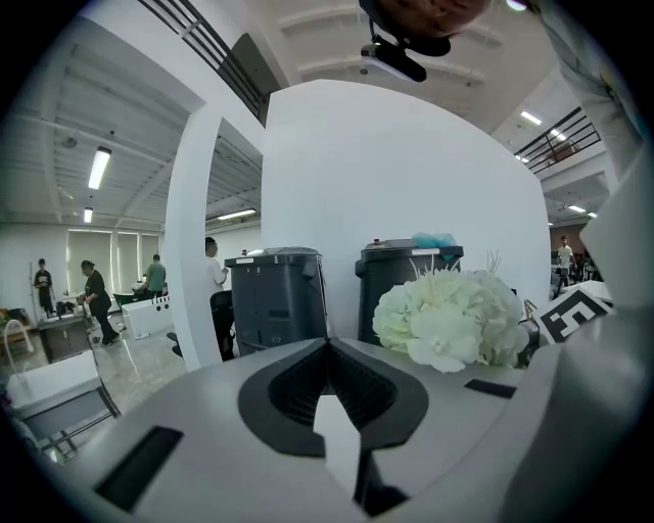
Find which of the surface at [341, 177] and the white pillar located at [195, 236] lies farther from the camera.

the surface at [341, 177]

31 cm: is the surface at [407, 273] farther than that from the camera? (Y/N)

Y

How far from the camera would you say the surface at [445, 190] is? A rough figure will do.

133 cm

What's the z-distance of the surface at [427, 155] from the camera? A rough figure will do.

134 cm

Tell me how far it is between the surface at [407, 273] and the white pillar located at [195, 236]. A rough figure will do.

132 cm

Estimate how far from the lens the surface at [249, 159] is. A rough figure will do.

169 cm

